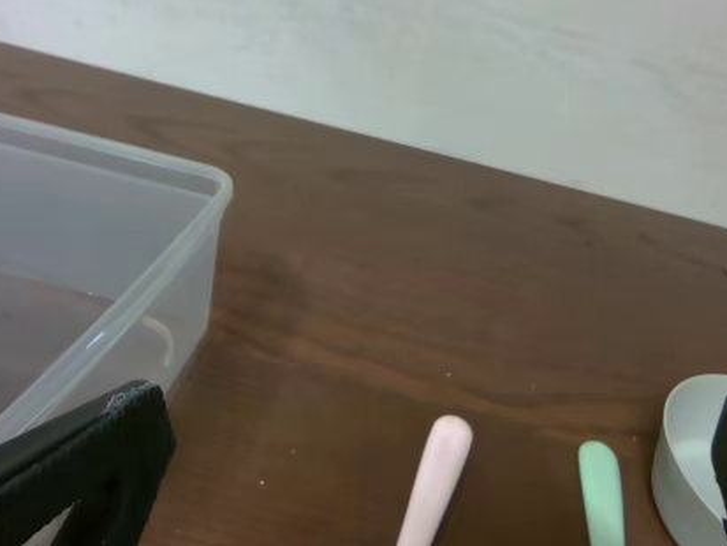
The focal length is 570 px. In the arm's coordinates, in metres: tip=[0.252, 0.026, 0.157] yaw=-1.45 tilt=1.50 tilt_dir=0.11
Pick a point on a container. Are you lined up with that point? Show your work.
Container: at (48, 222)
Going straight down, the gripper lands: below the picture
Error right in the picture ≈ -0.207 m
Error up in the picture ≈ 0.218 m
Picture right, in the arm's axes = (cos(yaw), sin(yaw)) = (cos(-1.45), sin(-1.45)) = (0.121, -0.993)
Picture up, in the arm's axes = (-sin(yaw), cos(yaw)) = (0.993, 0.121)
Move = error right × picture right + error up × picture up = -0.207 × (0.121, -0.993) + 0.218 × (0.993, 0.121) = (0.191, 0.232) m
Goal = tip + move = (0.252, 0.026) + (0.191, 0.232) = (0.443, 0.258) m
Distance to move = √(0.191² + 0.232²) = 0.301 m
Lined up (within 0.02 m)? 0.301 ≥ 0.02, so no
